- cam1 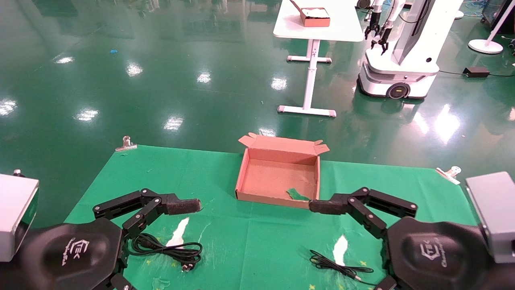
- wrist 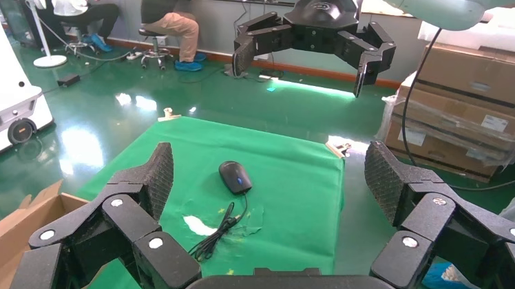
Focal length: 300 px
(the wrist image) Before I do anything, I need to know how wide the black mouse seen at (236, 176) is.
Maybe 2.5 inches.
